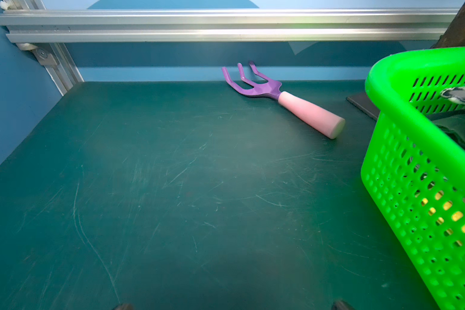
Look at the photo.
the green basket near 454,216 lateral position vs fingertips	Right 0.142 m
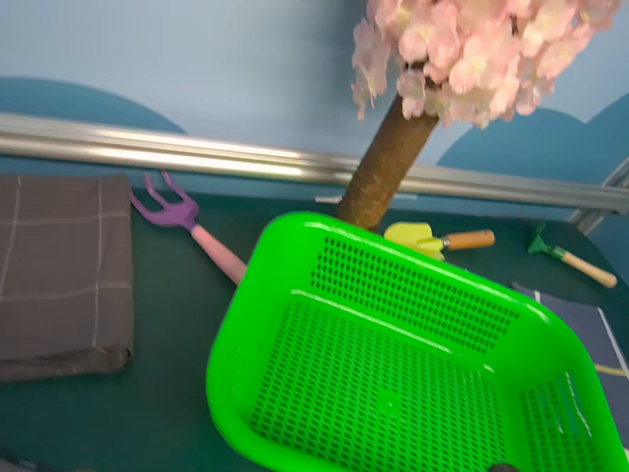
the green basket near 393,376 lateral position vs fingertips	Right 0.106 m
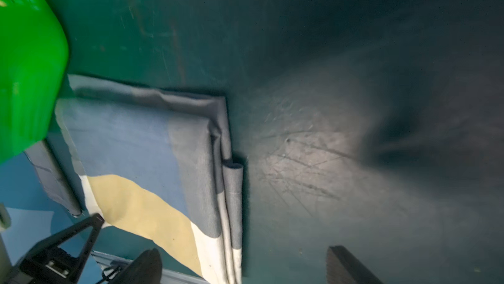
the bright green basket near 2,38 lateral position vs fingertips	Left 0.201 m
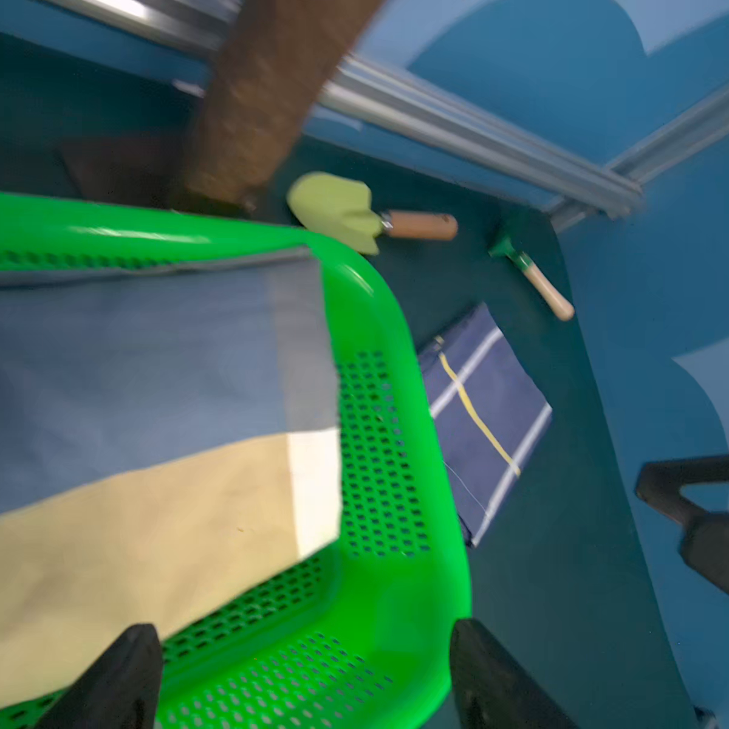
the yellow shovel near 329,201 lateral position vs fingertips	Right 0.018 m
